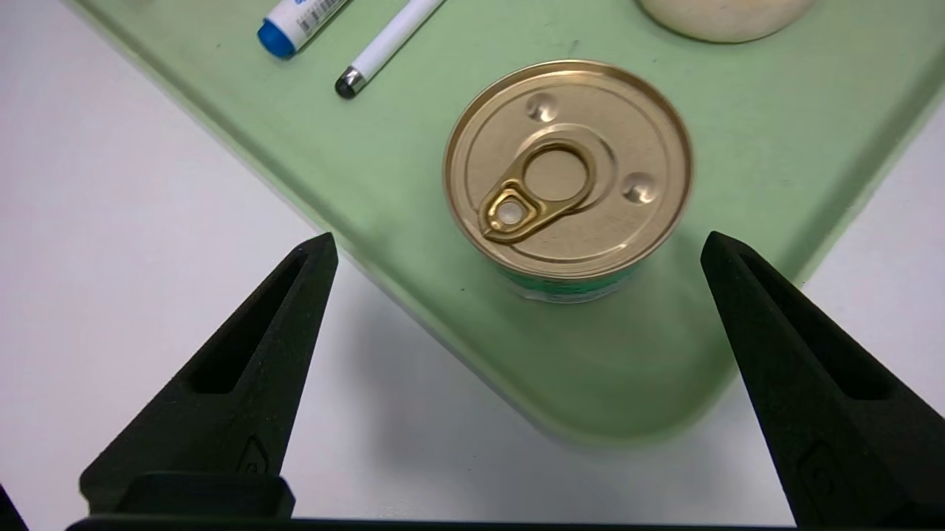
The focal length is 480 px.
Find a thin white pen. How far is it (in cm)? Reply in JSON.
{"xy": [399, 24], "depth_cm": 19.3}
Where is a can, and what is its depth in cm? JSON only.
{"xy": [569, 157], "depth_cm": 12.0}
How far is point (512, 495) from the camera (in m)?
0.140
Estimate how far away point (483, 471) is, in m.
0.143
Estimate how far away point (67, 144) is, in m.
0.200
